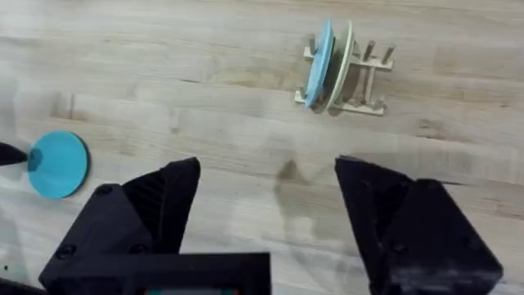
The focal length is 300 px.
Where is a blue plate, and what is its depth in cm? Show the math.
Pixel: (59, 156)
Endpoints: (58, 131), (58, 197)
Span in pixels = 197 - 131 = 66 px
Real span: about 11.5 cm
Depth = focal length * real span / span in pixels = 300 * 11.5 / 66 = 52.3 cm
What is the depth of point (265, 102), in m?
0.465
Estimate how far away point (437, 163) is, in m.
0.414
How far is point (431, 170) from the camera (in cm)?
41.5
